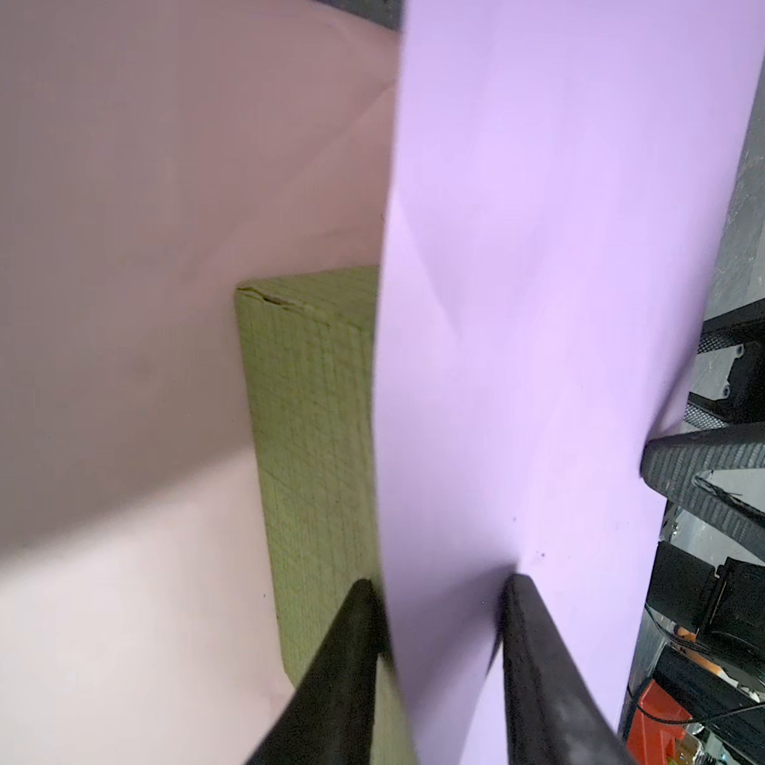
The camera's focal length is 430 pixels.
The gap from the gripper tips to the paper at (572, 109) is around 9.2 cm.
